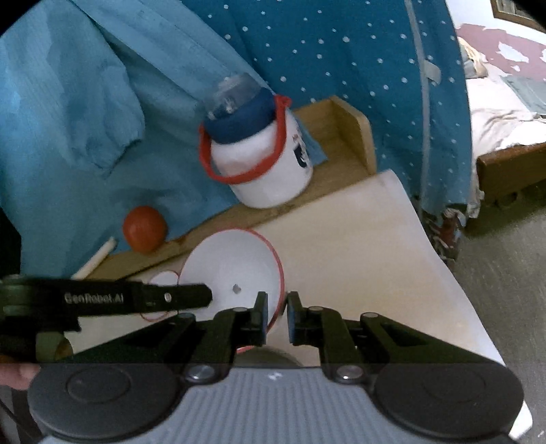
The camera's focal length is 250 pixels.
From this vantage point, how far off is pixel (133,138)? 223 mm
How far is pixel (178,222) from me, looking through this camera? 359 mm
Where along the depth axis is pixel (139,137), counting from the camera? 228 mm
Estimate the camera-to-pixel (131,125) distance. 216 mm
